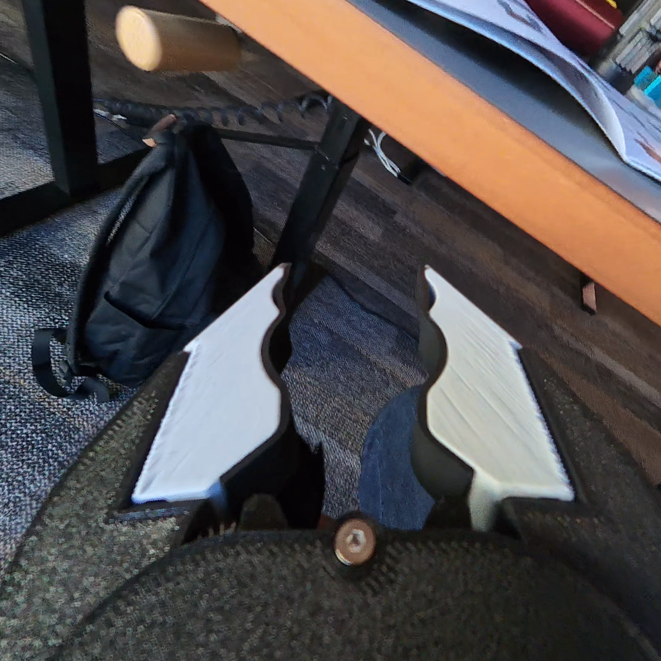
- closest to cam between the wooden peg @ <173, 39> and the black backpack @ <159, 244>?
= wooden peg
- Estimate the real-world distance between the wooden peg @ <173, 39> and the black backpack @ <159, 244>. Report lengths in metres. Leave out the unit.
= 0.394
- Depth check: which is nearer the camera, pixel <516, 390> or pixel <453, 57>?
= pixel <516, 390>
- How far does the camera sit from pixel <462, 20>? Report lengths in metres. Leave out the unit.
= 0.132
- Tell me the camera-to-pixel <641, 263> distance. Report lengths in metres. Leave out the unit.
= 0.133
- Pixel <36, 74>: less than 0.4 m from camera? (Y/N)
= N
